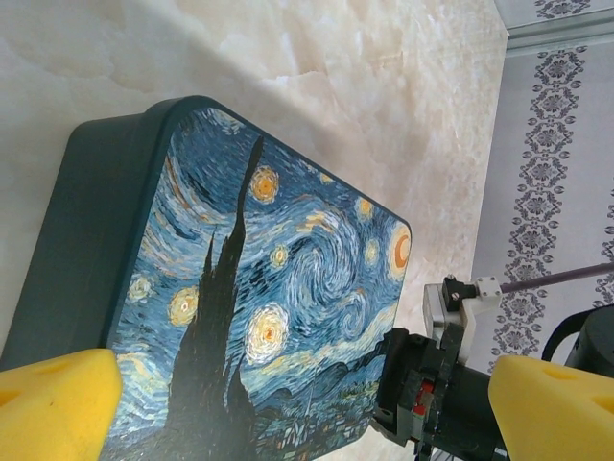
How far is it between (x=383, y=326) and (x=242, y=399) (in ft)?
0.35

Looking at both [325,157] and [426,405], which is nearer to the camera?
[426,405]

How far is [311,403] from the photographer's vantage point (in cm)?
16.8

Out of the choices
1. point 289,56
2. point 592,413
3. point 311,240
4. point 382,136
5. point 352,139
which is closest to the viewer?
point 592,413

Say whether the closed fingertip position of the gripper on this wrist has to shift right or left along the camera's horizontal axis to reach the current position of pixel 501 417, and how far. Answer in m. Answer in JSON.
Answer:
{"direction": "right", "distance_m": 0.047}

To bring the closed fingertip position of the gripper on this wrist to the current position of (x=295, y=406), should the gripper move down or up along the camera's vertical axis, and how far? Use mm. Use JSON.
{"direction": "down", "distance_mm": 39}

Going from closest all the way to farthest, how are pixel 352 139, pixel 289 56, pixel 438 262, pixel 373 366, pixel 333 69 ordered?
pixel 373 366 < pixel 289 56 < pixel 333 69 < pixel 352 139 < pixel 438 262

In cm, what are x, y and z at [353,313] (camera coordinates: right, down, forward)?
(2.6, 3.9, 18.6)

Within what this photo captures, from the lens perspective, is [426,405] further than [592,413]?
Yes

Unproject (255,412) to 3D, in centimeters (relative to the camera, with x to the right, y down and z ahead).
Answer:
(-1.7, 6.7, 14.0)

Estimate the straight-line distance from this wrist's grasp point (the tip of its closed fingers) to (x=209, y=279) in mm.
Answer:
41

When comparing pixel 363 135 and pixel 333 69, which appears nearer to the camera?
pixel 333 69

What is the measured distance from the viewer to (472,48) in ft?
1.63

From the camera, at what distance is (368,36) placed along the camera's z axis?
300 mm

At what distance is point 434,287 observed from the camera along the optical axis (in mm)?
308

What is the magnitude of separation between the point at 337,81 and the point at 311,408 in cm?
22.0

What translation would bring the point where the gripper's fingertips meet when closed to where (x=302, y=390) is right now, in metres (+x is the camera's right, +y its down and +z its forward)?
(0.000, 0.033, 0.067)

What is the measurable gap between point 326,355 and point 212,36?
167mm

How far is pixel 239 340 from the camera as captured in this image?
0.13m

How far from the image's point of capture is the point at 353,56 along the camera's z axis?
28.8 centimetres

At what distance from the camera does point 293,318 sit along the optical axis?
150mm

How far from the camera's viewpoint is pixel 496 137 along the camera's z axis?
2.284 ft

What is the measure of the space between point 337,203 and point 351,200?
0.01m

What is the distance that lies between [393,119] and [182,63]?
224mm

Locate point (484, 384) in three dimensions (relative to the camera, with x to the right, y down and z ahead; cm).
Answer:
(11.4, 9.4, 23.3)

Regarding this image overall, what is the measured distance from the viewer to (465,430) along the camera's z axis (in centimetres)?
22.2

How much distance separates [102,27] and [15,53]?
34 millimetres
